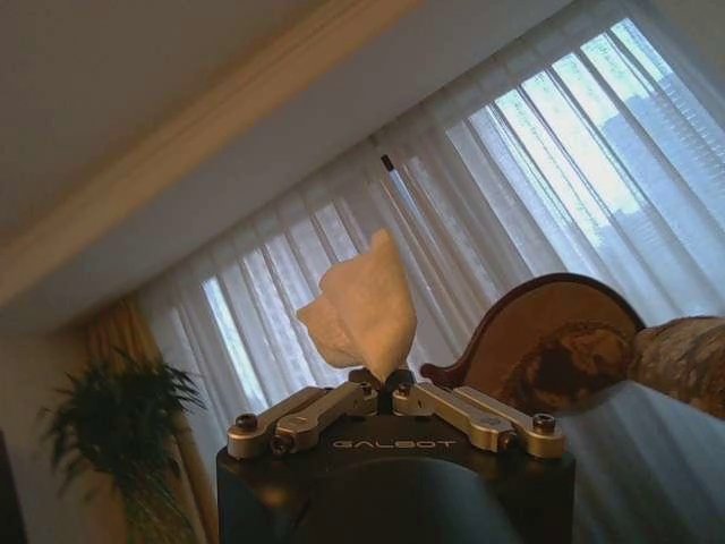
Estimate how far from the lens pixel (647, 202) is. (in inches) 86.7 inches.
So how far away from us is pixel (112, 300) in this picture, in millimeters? Roughly 2858 millimeters.
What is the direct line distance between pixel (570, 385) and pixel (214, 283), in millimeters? It's about 2268 millimeters.
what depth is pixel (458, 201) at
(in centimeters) Close to 253.8 centimeters.
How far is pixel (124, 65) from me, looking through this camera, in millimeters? Close to 1647 millimeters.
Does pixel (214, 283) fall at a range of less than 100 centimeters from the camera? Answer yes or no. no
